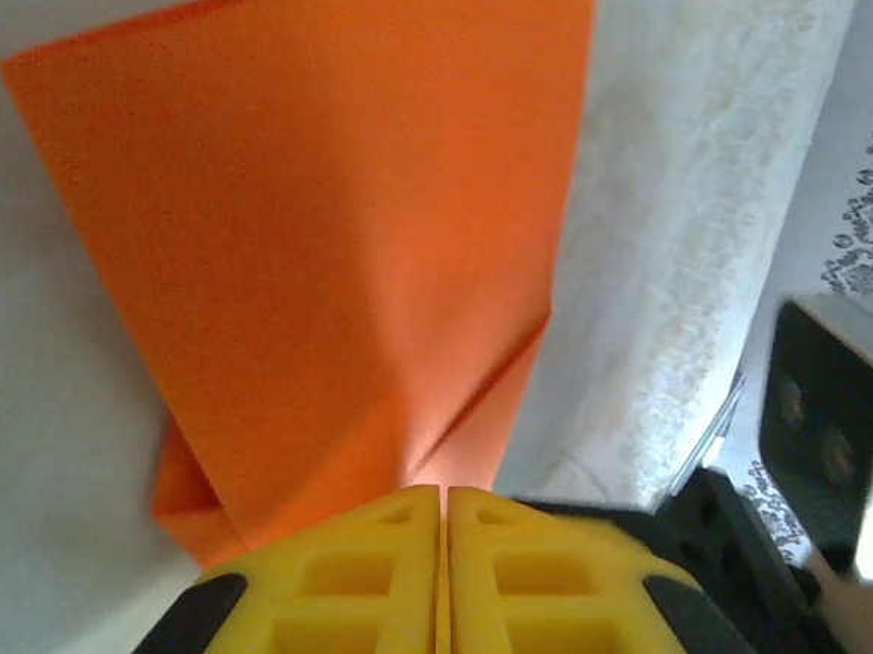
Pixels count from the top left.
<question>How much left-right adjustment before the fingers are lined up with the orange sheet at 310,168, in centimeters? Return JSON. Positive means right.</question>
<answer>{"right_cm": -1.8}</answer>
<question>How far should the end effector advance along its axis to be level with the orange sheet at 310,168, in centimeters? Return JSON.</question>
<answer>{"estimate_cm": 0.9}</answer>
